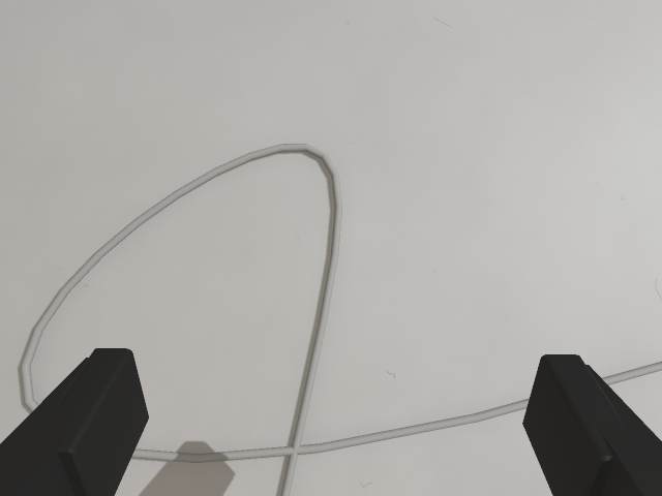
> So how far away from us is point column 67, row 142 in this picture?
Roughly 19.1 cm
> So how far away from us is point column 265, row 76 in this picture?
Roughly 20.0 cm
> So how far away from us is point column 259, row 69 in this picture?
Roughly 20.0 cm
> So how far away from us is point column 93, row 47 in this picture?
Roughly 19.9 cm
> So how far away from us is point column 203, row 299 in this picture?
Roughly 18.4 cm
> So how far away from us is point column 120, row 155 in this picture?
Roughly 19.2 cm
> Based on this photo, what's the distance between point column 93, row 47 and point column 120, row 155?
Roughly 4.9 cm
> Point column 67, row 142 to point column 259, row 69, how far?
Roughly 8.3 cm
